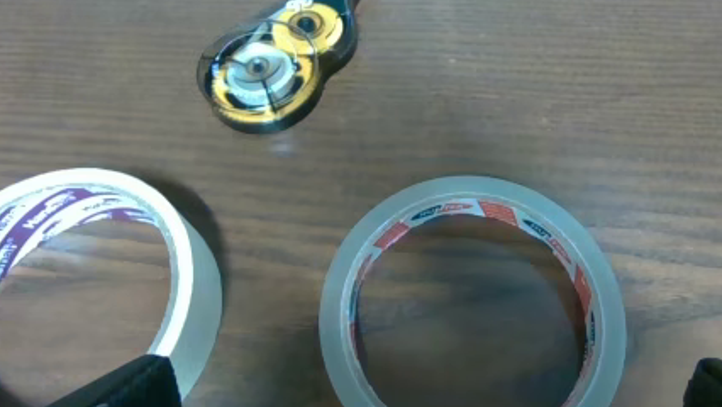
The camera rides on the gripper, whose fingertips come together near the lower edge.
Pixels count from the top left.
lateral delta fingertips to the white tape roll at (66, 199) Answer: left by 4.8 in
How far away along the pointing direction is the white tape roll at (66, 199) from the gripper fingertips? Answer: 3.8 in
